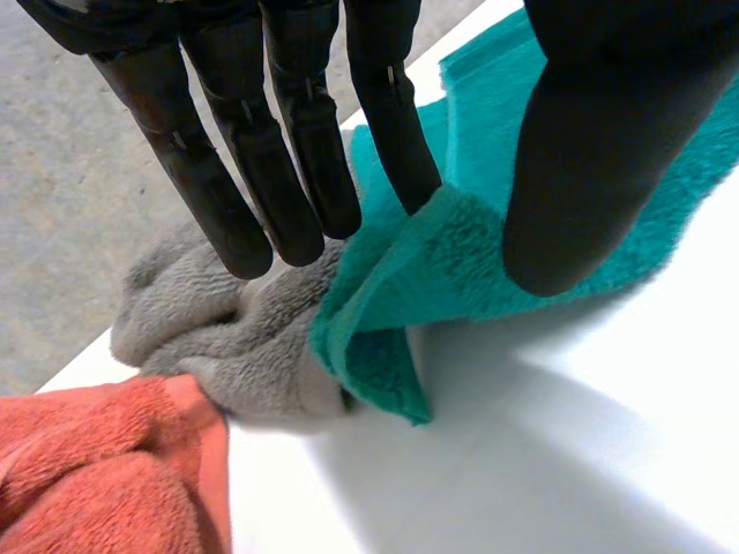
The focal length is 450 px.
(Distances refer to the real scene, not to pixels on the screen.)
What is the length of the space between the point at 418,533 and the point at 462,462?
27mm

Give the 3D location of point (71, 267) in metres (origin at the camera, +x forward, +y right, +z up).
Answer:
(0.555, -0.369, 0.017)

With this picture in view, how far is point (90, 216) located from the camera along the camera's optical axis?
21.78 inches

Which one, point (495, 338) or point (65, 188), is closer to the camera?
point (495, 338)

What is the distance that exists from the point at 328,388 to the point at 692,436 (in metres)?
0.129

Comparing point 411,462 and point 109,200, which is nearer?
point 411,462

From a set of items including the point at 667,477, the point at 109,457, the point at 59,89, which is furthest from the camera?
the point at 59,89

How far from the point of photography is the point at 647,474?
12.4 cm

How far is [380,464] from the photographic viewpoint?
170 mm

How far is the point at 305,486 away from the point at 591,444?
0.354ft

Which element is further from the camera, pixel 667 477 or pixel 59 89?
pixel 59 89

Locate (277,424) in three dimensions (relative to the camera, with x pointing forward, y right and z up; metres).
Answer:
(0.215, -0.044, -0.068)

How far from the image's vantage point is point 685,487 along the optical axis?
11.8 centimetres

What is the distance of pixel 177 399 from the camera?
23.2 cm

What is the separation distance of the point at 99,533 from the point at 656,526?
0.183 m

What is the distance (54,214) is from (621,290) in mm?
602

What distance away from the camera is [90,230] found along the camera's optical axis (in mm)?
556

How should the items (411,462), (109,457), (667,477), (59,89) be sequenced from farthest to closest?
(59,89)
(109,457)
(411,462)
(667,477)

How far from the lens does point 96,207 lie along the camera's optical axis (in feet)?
1.817

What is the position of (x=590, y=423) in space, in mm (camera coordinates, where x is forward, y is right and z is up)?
(141, 69, -45)

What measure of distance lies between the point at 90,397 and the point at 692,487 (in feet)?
0.893

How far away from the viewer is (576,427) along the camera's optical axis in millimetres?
143

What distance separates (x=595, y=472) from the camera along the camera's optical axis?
0.131m
